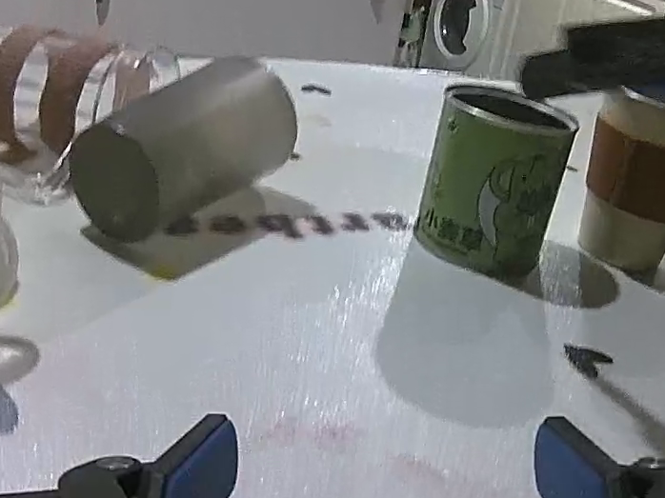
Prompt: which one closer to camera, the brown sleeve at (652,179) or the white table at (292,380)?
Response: The nearer one is the white table.

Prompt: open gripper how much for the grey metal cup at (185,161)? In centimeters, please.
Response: My estimate is 6.3 cm.

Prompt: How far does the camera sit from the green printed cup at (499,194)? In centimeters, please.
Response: Approximately 35.0 cm.

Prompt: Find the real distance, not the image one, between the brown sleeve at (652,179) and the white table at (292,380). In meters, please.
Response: roughly 0.231 m

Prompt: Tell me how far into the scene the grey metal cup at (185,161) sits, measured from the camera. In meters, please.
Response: That's 0.320 m.

